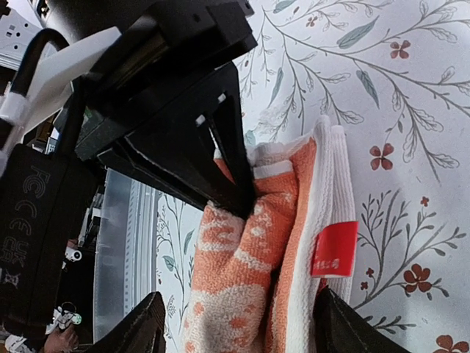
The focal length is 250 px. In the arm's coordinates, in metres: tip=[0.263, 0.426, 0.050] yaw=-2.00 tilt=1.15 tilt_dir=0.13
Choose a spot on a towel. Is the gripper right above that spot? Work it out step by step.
Towel: pixel (253, 290)
Where the gripper would land: (242, 302)
Gap right in the picture ≈ 0.002 m
Gap up in the picture ≈ 0.005 m
Picture right, in the arm's axes = (cos(yaw), sin(yaw)) = (cos(-2.00), sin(-2.00)) = (-0.416, -0.909)
Picture up, in the arm's axes = (-sin(yaw), cos(yaw)) = (0.909, -0.416)
Move = gap right × picture right + gap up × picture up = 0.002 × (-0.416, -0.909) + 0.005 × (0.909, -0.416) = (0.004, -0.004) m
Target = tip + move = (0.263, 0.426) + (0.004, -0.004) = (0.267, 0.422) m
Distance to move = √(0.004² + (-0.004)²) = 0.006 m
Lined up (within 0.02 m)? 0.006 < 0.02, so yes
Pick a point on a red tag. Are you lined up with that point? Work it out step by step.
Red tag: pixel (335, 251)
Where the gripper would land: (242, 302)
Gap right in the picture ≈ 0.037 m
Gap up in the picture ≈ 0.017 m
Picture right, in the arm's axes = (cos(yaw), sin(yaw)) = (cos(-2.00), sin(-2.00)) = (-0.416, -0.909)
Picture up, in the arm's axes = (-sin(yaw), cos(yaw)) = (0.909, -0.416)
Move = gap right × picture right + gap up × picture up = 0.037 × (-0.416, -0.909) + 0.017 × (0.909, -0.416) = (0.000, -0.041) m
Target = tip + move = (0.263, 0.426) + (0.000, -0.041) = (0.263, 0.385) m
Distance to move = √(0.000² + (-0.041)²) = 0.041 m
Lined up (within 0.02 m)? 0.041 ≥ 0.02, so no
